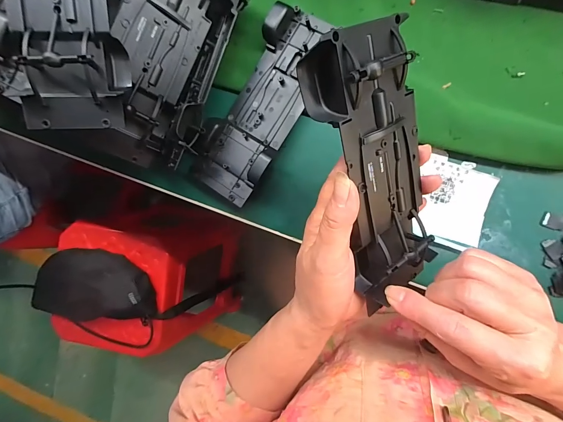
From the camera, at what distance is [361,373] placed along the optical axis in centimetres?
25.6

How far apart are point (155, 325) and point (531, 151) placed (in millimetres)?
687

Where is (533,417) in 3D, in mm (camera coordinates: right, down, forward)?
(181, 149, 216)

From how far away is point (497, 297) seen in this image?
0.553 ft

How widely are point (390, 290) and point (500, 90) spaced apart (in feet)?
0.720

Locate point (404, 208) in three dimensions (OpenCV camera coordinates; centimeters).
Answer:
(8.9, -0.2, 21.7)

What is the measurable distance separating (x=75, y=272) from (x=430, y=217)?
2.082 ft

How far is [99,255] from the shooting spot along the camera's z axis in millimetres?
610

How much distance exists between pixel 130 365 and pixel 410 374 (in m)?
1.315

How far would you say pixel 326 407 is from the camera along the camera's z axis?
0.235m

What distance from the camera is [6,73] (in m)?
0.242

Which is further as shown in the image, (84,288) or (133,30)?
(84,288)

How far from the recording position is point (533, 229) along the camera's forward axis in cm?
28.0

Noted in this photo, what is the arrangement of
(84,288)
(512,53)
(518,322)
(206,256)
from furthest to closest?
(206,256)
(84,288)
(512,53)
(518,322)

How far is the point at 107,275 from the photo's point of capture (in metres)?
0.611

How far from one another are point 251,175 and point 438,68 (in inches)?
8.01

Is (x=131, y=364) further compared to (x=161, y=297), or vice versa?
(x=131, y=364)

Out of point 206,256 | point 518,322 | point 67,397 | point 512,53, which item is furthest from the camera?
point 67,397

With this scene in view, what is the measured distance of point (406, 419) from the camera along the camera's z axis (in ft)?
0.724

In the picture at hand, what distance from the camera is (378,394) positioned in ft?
0.779

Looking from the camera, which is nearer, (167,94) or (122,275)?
(167,94)

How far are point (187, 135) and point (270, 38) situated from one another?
0.413 feet

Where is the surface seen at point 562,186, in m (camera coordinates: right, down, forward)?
(0.259, -0.023, 0.277)
